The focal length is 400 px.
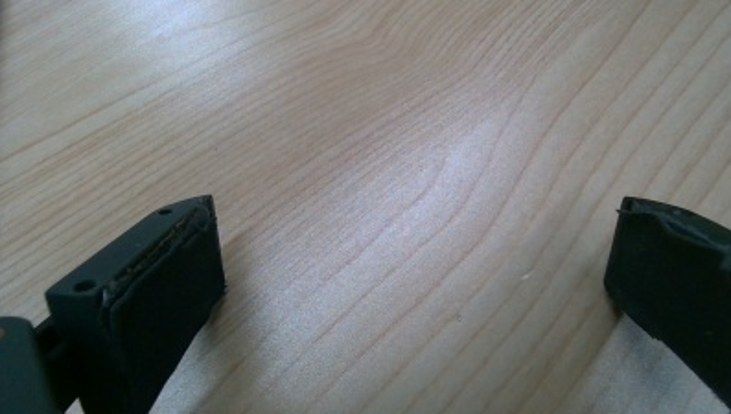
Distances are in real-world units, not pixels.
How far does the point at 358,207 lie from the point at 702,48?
12.1cm

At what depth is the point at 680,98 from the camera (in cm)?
11.5

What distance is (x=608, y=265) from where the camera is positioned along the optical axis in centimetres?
9.1

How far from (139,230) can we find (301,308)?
39mm

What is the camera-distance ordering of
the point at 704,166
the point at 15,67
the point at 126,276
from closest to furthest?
the point at 126,276 < the point at 704,166 < the point at 15,67

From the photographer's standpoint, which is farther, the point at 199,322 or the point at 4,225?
the point at 4,225

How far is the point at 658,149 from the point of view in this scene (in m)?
0.11

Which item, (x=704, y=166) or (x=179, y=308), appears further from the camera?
(x=704, y=166)

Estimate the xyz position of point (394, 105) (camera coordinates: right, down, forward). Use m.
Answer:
(0.009, -0.030, 0.117)

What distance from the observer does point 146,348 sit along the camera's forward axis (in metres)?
0.06

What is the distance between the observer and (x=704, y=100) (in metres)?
0.12

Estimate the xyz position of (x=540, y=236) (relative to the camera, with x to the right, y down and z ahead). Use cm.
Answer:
(4.4, 0.7, 9.9)

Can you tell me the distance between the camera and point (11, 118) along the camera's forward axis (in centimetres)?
11.8

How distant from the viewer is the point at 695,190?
0.10 metres

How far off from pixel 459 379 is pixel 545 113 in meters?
0.08

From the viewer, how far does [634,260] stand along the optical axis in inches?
3.00

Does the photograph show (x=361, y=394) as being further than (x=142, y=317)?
Yes

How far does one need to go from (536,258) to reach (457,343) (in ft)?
0.09

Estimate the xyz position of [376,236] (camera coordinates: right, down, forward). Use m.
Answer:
(0.003, 0.007, 0.100)

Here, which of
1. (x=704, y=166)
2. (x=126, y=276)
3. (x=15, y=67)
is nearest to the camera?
(x=126, y=276)

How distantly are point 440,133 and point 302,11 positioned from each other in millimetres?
66

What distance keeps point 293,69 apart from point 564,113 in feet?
0.27

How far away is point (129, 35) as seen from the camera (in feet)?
0.43
